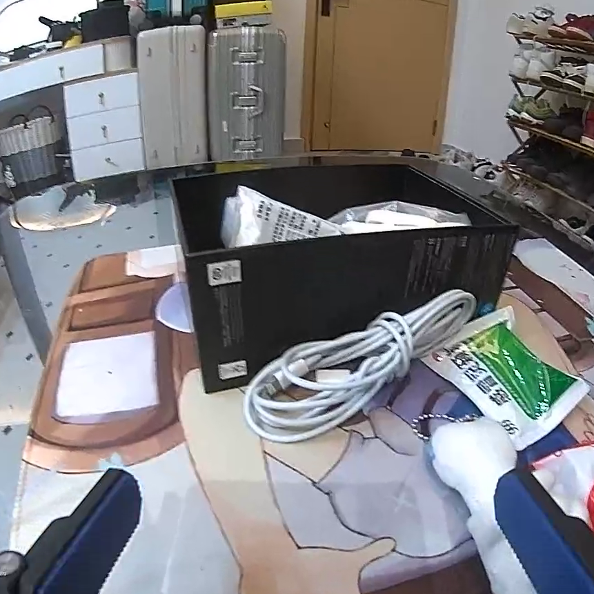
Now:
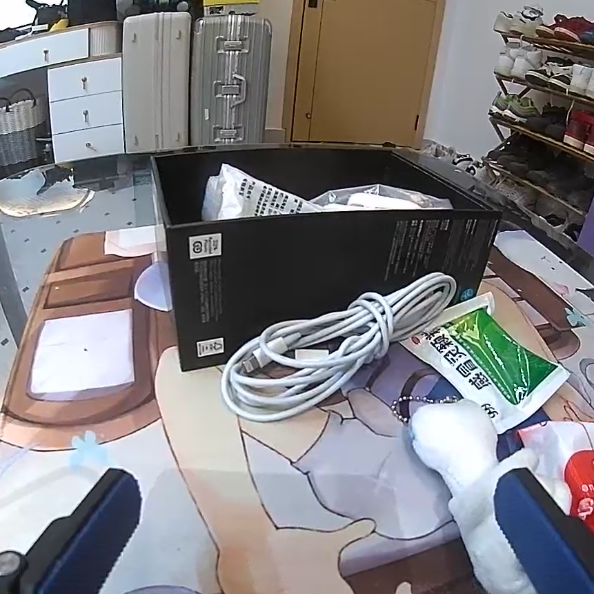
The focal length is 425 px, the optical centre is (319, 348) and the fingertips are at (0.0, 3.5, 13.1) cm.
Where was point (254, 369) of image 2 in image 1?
[277, 391]
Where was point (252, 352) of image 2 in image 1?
[273, 375]
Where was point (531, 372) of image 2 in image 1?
[551, 387]
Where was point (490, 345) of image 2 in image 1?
[510, 360]
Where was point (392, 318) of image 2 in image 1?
[411, 337]
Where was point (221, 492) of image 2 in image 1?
[244, 513]
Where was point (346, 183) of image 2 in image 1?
[364, 200]
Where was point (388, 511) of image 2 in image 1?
[408, 530]
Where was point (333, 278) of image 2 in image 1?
[352, 298]
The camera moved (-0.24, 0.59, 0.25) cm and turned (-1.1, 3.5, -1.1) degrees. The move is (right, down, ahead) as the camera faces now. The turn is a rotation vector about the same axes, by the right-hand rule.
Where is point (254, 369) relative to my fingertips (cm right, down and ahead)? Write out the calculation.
Same point in image 1: (277, 391)
Lens distortion: small
Without the rotation = (277, 391) rotated by (1.1, -3.5, 1.1) degrees = (250, 382)
Parallax in y = 382 - 369 = 13 px
Pixels from centre = 382 - 348 = 34 px
Depth = (focal length · move down - pixels from centre · move ahead) / parallax = (425 · 0.59 - 34 · 0.25) / 13 = (250.75 - 8.5) / 13 = 242.25 / 13 = 18.6 cm
Right of the camera = (x - centre x) · depth / focal length = (254 - 319) · 18.6 / 425 = -2.8 cm
Down from the camera = (y - centre y) · depth / focal length = (369 - 348) · 18.6 / 425 = 0.9 cm
Offset = (right, down, depth) - fingertips = (-2.8, 0.9, 18.6) - (0.0, 3.5, 13.1) = (-2.8, -2.6, 5.5) cm
Is that point where the fingertips would close? no
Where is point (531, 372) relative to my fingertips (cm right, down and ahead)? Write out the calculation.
Same point in image 1: (551, 387)
Lens distortion: too large to triangulate
Depth ≈ 20.3 cm
Right of the camera ≈ 11.1 cm
Down from the camera ≈ 1.3 cm
Offset = (right, down, depth) - fingertips = (11.1, 1.3, 20.3) - (0.0, 3.5, 13.1) = (11.1, -2.2, 7.2) cm
Is that point where the fingertips would close? no
